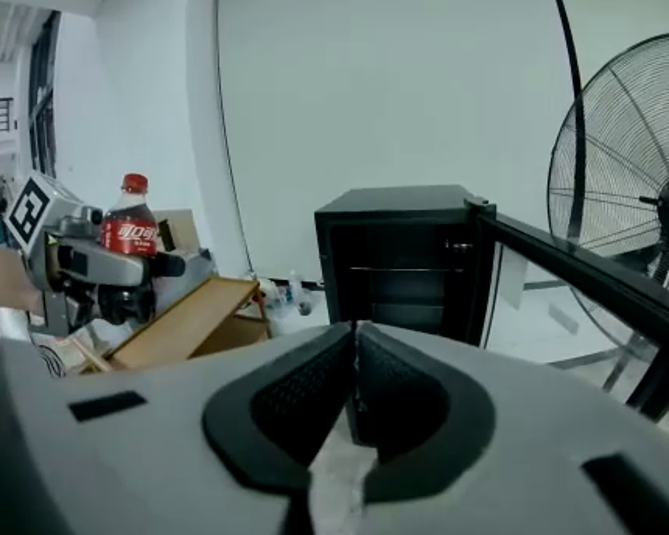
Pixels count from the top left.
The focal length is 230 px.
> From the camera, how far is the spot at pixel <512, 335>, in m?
0.993 m
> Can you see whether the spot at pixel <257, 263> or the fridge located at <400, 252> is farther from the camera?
the spot at pixel <257, 263>
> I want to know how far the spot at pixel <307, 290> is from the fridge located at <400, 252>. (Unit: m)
0.844 m
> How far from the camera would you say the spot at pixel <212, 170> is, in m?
1.094 m
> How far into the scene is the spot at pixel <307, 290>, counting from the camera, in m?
1.368 m
